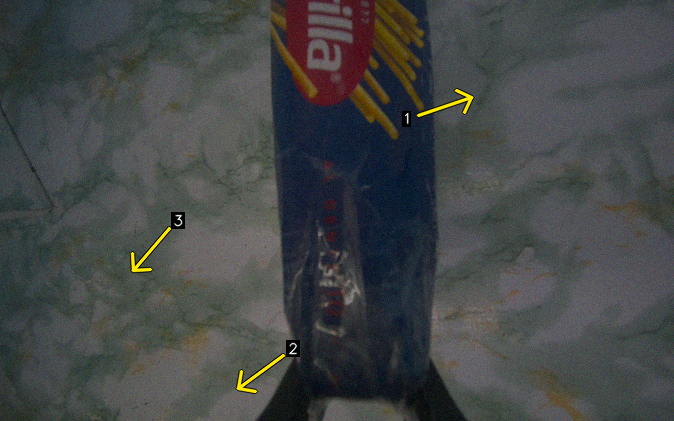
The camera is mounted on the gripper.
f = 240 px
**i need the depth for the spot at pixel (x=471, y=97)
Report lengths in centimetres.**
Roughly 13.8 cm.

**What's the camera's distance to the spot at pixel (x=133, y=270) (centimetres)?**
Roughly 21.9 cm.

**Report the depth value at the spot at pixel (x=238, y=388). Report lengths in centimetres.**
Roughly 19.5 cm.

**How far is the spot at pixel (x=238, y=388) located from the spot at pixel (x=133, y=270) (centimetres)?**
Roughly 14.1 cm.

